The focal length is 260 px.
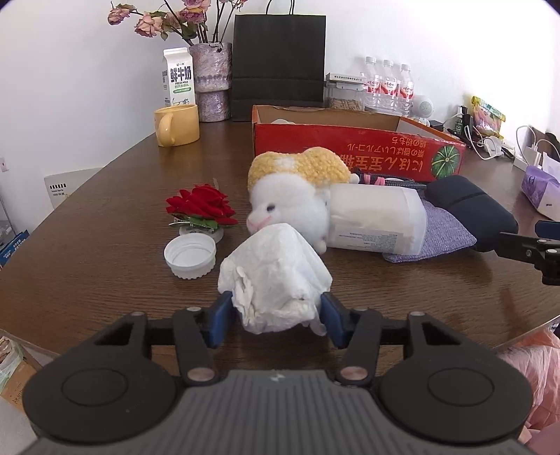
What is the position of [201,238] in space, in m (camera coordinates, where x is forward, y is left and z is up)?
(0.202, 0.061, -0.003)

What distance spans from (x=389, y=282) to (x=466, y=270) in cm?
8.9

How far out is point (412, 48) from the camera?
0.626m

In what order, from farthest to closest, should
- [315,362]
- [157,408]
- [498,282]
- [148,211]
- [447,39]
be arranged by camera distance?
[447,39]
[148,211]
[498,282]
[315,362]
[157,408]

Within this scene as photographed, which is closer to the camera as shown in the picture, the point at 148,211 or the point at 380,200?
the point at 380,200

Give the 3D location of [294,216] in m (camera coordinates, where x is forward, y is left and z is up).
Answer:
(0.182, -0.011, 0.012)

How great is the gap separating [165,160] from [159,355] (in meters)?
0.366

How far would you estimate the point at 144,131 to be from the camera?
0.791 metres

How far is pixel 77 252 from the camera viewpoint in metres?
0.208

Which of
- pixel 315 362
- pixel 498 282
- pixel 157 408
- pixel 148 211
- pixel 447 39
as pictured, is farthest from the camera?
pixel 447 39

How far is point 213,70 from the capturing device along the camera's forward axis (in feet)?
1.959

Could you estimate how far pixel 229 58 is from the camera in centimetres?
60.1

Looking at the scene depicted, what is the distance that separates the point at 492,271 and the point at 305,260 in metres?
0.205

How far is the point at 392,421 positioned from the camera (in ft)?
0.137

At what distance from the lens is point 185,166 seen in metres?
0.386

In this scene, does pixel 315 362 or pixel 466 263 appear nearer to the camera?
pixel 315 362

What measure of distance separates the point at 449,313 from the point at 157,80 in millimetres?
943

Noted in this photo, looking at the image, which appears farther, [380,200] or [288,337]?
[380,200]

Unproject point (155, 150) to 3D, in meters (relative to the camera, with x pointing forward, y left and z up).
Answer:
(0.469, 0.248, 0.169)

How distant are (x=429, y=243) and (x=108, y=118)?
3.388ft

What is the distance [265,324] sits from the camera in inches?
4.70

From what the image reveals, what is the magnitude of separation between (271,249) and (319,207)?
0.074 m

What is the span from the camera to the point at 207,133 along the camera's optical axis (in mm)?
568
